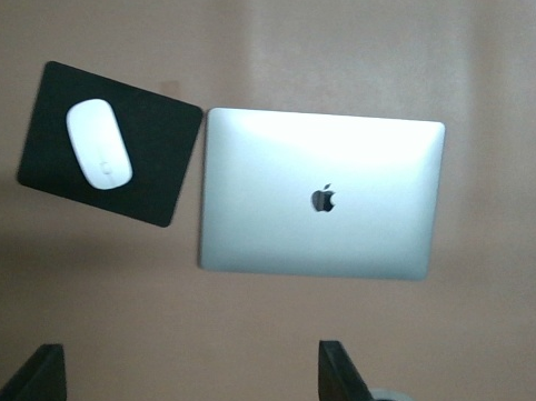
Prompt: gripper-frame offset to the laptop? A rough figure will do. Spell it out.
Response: Right: thirteen centimetres; up: two centimetres; forward: thirty-nine centimetres

